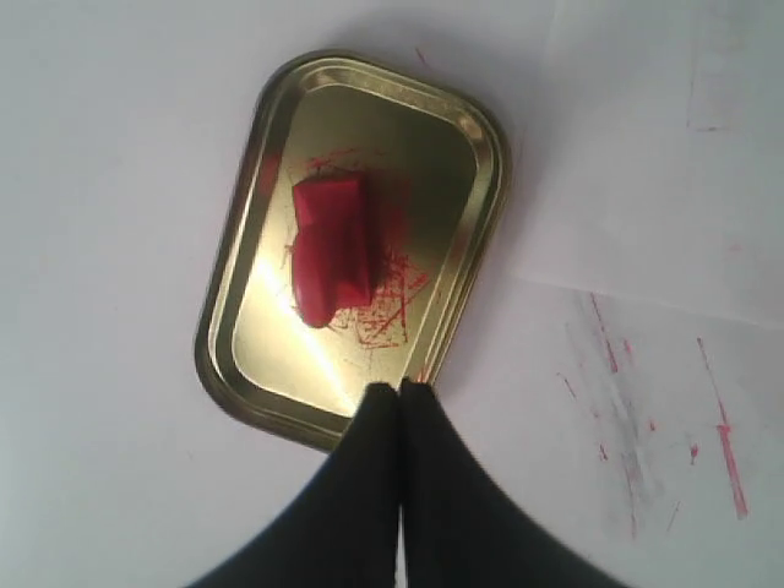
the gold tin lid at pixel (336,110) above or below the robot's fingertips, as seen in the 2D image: Above.
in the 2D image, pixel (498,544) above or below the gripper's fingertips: Below.
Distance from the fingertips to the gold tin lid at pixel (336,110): 0.117 m.
